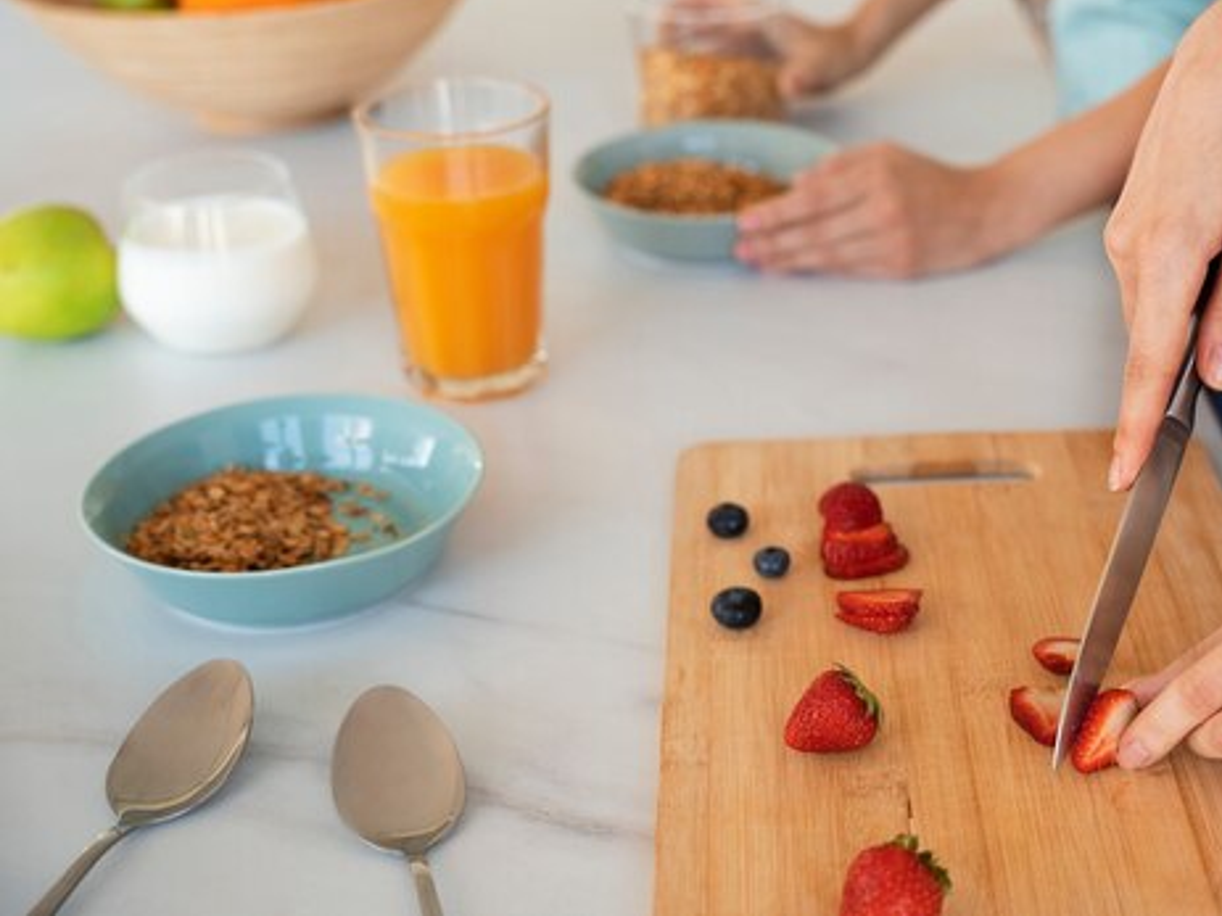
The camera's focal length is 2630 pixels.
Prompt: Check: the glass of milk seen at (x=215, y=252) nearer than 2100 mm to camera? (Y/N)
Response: Y.

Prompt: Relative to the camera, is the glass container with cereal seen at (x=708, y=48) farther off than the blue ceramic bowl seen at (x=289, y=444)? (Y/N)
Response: Y.

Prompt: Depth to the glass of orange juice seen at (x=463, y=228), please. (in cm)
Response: The depth is 114.7 cm.

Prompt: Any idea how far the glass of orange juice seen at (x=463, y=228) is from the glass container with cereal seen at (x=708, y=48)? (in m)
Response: roughly 0.287 m

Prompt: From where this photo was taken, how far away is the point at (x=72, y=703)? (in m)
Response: 0.984 m or so.

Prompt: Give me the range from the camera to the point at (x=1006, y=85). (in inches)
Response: 59.8 in from the camera.

